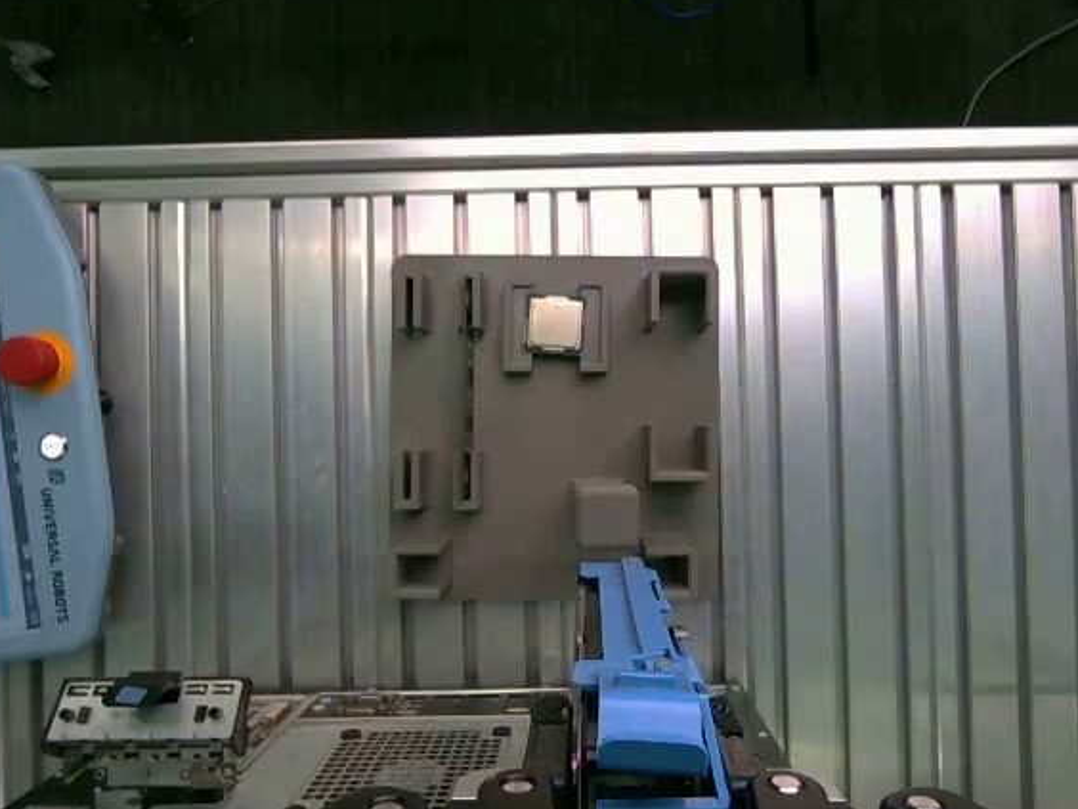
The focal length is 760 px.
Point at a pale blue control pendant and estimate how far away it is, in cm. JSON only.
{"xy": [27, 459], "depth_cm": 43.9}
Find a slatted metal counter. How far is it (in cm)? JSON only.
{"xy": [937, 419], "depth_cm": 48.8}
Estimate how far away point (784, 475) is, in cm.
48.5
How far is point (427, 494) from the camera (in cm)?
46.8
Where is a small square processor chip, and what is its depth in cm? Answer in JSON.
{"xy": [559, 322], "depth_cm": 46.5}
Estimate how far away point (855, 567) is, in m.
0.48
